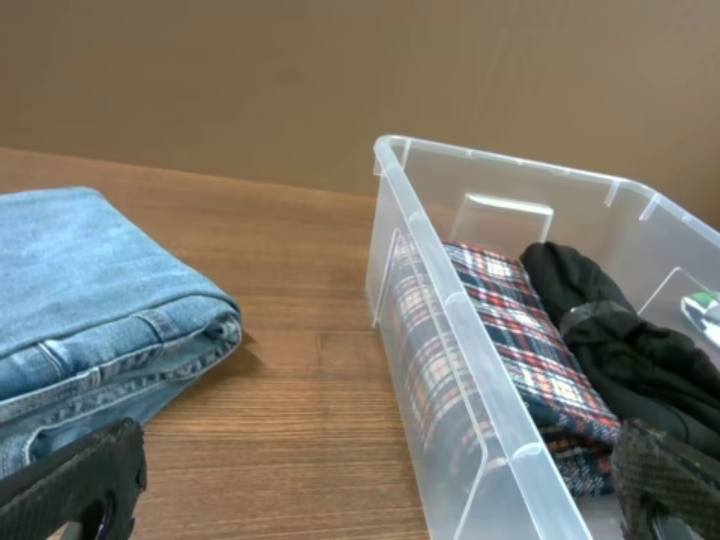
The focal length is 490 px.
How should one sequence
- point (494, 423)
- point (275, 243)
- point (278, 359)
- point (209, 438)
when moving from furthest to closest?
point (275, 243), point (278, 359), point (209, 438), point (494, 423)

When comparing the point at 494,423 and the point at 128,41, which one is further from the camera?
the point at 128,41

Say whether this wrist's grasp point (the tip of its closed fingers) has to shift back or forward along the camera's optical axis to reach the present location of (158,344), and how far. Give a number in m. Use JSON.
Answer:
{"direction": "forward", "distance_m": 0.186}

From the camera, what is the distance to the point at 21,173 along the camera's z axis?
502 millimetres

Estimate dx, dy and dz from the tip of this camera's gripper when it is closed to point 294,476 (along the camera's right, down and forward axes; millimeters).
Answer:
(-40, 83, 182)

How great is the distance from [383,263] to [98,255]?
200mm

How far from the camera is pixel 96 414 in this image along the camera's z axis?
26.3 cm

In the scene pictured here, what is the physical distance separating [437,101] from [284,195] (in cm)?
21.2

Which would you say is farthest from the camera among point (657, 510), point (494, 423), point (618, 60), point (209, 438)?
point (618, 60)

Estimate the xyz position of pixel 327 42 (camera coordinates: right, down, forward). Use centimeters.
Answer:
(-3.4, -24.4, 52.4)

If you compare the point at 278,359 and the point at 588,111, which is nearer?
the point at 278,359

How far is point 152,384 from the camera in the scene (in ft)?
0.94

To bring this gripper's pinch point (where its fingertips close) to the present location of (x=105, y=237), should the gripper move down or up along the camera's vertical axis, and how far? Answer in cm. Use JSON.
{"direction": "up", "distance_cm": 5.8}

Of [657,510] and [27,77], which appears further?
[27,77]

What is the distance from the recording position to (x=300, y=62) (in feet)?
1.75

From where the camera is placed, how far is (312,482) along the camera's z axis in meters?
0.28

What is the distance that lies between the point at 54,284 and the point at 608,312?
37.2cm

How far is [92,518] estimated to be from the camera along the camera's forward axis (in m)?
0.08

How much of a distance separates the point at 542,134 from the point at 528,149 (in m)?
0.02

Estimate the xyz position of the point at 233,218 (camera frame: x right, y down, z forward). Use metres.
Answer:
(-0.131, -0.054, 0.513)

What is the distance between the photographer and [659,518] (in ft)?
0.26

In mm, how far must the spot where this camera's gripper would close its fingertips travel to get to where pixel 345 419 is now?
233

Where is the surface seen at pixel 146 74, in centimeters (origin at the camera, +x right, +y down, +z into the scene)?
(-22.5, -20.6, 52.2)

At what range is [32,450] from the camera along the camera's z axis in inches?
9.23

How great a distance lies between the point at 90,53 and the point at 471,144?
0.43m

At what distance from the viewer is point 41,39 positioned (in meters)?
0.49

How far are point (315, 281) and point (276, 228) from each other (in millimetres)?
97
